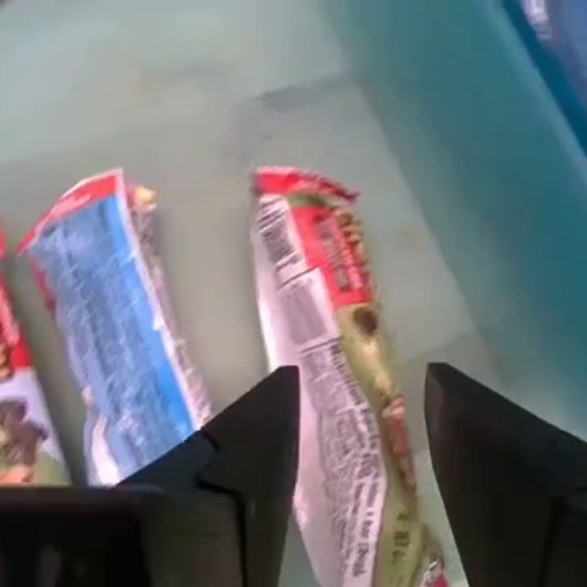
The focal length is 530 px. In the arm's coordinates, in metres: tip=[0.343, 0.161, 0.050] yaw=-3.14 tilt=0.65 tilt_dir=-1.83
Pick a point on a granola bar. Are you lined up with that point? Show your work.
Granola bar: pixel (331, 349)
Going straight down, the gripper lands at: (347, 399)
Offset right in the picture ≈ -0.003 m
Offset up in the picture ≈ 0.012 m
Picture right, in the arm's axes = (cos(yaw), sin(yaw)) = (cos(-3.14), sin(-3.14)) = (-1.000, -0.002)
Picture up, in the arm's axes = (-sin(yaw), cos(yaw)) = (0.002, -1.000)
Move = offset right · picture right + offset up · picture up = -0.003 · (-1.000, -0.002) + 0.012 · (0.002, -1.000) = (0.003, -0.012) m
Goal = tip + move = (0.343, 0.161) + (0.003, -0.012) = (0.346, 0.149) m
Length of the move = √(0.003² + (-0.012)²) = 0.012 m
Lined up (within 0.02 m)? 0.012 < 0.02, so yes
